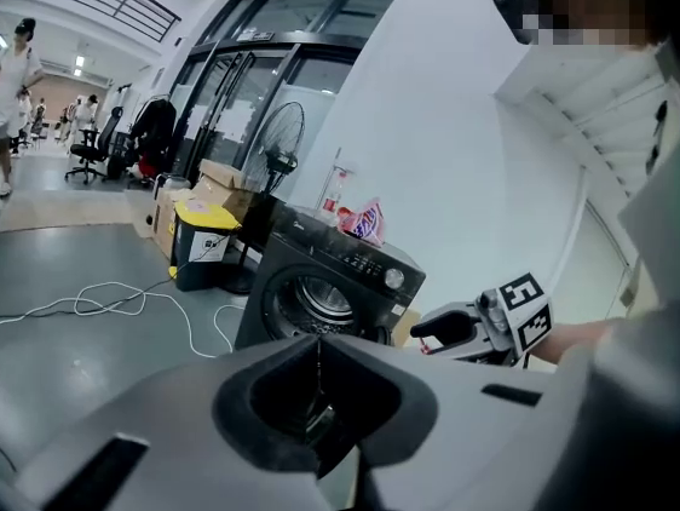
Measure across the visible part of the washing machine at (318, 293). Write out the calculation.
Real span ≈ 60.3 cm
Edge pixels: (256, 273), (398, 320)
Apparent span = √((398 - 256)² + (320 - 273)²) = 150 px
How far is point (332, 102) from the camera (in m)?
1.604
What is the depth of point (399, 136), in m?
1.178
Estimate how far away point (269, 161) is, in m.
1.199
